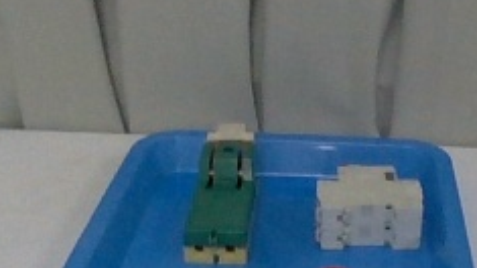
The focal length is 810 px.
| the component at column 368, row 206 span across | 7.5 cm. |
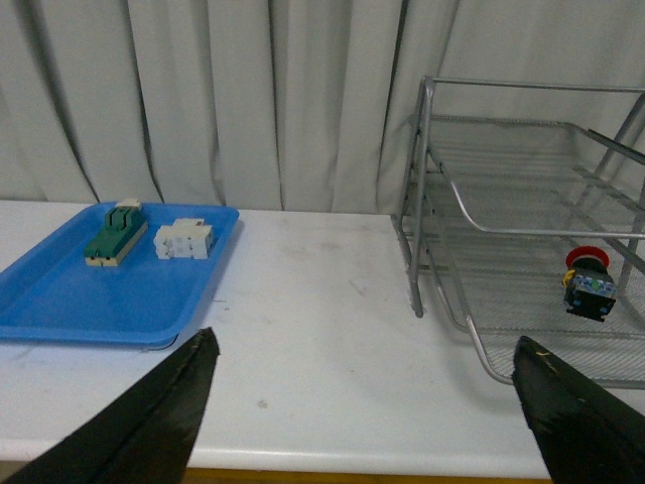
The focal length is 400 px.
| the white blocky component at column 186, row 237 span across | 8.4 cm. |
